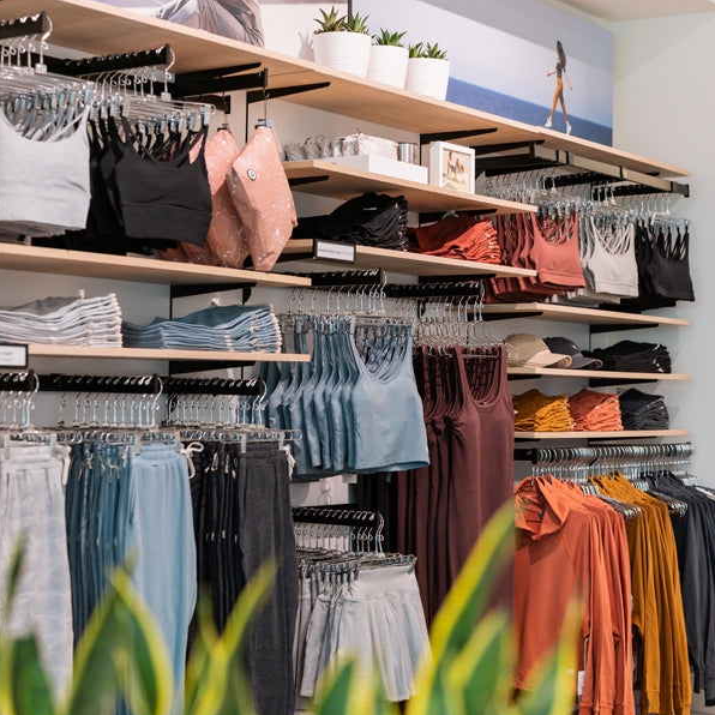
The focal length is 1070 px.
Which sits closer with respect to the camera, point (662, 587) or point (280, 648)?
point (280, 648)

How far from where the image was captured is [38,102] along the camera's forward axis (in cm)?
291

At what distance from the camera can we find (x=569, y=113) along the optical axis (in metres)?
5.80

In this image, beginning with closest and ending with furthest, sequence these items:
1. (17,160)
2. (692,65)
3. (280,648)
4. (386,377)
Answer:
(17,160) → (280,648) → (386,377) → (692,65)

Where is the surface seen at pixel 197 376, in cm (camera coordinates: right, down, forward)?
(-58, 7, 384)

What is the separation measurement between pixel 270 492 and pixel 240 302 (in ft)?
3.33

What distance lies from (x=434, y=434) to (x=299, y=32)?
1.68m

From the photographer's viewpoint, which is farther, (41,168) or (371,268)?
(371,268)

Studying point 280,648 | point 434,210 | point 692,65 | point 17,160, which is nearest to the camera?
point 17,160

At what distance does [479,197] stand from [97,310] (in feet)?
6.35

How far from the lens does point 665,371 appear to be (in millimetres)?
5697

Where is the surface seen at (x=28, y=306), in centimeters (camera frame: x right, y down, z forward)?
(-91, -14, 294)

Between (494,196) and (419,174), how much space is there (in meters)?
0.95

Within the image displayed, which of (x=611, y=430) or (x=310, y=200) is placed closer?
(x=310, y=200)

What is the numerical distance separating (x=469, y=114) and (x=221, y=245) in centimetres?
149

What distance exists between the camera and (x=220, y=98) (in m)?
3.72

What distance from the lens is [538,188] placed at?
5064 mm

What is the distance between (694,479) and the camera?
5701mm

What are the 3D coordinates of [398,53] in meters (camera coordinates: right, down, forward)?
(0.16, -1.19, 4.17)

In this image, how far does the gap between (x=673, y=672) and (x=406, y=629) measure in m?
1.89

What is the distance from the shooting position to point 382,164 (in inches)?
155

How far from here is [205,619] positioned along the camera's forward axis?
1.80ft

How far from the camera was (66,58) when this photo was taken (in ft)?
11.1
